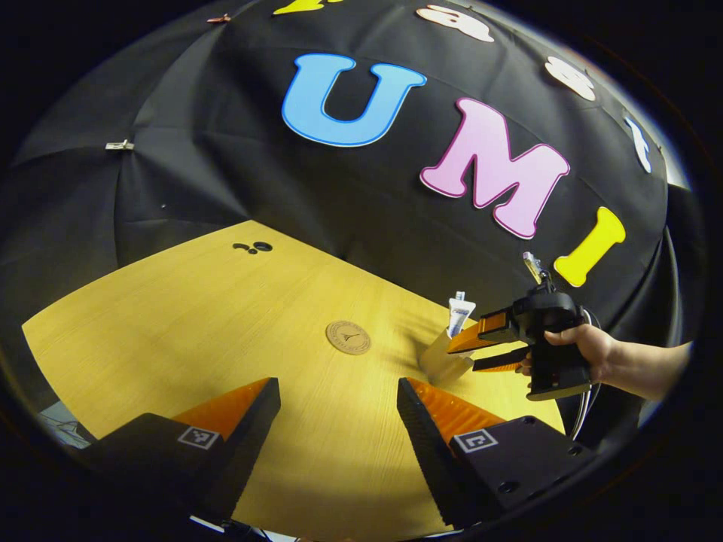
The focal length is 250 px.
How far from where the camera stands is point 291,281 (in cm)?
52.1

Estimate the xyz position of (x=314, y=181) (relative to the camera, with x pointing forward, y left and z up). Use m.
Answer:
(0.604, 0.124, 0.278)

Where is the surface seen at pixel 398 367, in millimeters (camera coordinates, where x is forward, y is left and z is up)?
(406, -69, -200)

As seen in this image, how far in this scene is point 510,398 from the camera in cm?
41.8

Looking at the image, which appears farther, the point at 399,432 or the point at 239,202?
the point at 239,202

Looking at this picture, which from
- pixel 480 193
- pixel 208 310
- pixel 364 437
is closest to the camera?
pixel 364 437

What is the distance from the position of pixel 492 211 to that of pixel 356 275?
1.405 ft

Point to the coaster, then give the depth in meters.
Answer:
[348, 336], 0.433 meters

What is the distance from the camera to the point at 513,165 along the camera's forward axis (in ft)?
1.551

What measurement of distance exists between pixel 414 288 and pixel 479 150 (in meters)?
0.491

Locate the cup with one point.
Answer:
(441, 365)

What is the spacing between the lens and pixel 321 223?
0.678 meters

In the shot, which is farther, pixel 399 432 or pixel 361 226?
pixel 361 226

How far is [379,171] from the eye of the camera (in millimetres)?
556

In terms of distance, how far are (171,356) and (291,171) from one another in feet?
1.912

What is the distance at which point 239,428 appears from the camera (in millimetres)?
76

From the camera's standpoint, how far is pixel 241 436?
0.233 feet

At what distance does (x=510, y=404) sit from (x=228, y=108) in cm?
116.0

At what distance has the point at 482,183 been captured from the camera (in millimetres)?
516
